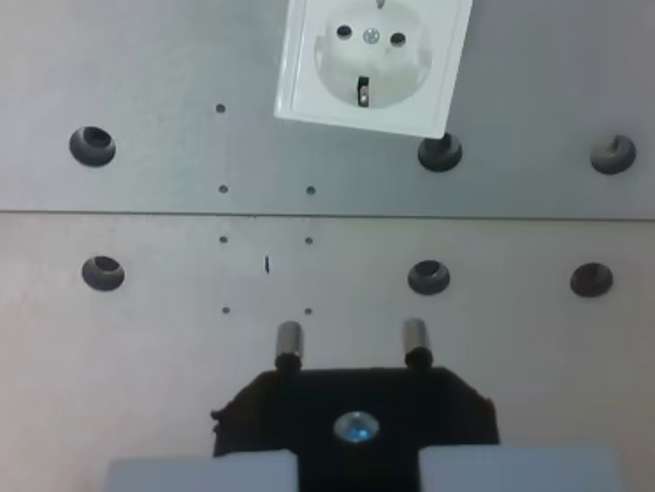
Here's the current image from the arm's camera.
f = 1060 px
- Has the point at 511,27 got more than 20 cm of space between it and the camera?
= Yes
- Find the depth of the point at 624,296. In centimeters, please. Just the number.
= 46
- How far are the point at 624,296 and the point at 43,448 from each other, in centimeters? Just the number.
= 27
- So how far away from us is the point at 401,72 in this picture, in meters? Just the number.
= 0.37
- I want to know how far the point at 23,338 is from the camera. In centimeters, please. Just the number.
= 47
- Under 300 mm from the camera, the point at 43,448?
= No
